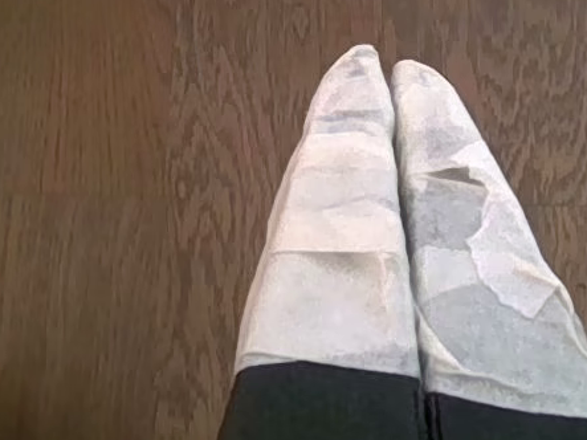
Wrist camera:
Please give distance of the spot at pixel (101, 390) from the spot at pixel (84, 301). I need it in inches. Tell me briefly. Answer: Around 2.9 in, point to point.
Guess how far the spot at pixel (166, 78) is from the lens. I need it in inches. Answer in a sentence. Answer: The spot at pixel (166, 78) sits about 29.9 in away.
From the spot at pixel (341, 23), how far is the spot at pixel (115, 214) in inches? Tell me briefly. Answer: 10.3 in
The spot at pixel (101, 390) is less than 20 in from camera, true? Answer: No
